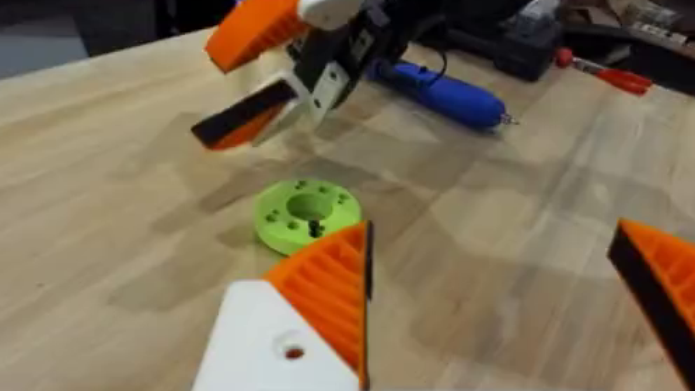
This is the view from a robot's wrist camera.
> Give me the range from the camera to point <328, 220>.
The camera sees point <328, 220> at a depth of 41.1 cm.
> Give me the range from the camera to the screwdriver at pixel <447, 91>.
The camera sees the screwdriver at pixel <447, 91> at a depth of 62.3 cm.
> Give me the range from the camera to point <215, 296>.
The camera sees point <215, 296> at a depth of 36.0 cm.
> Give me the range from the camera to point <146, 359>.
The camera sees point <146, 359> at a depth of 31.4 cm.
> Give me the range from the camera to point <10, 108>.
The camera sees point <10, 108> at a depth of 52.5 cm.
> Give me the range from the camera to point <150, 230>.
The camera sees point <150, 230> at a depth of 40.8 cm.
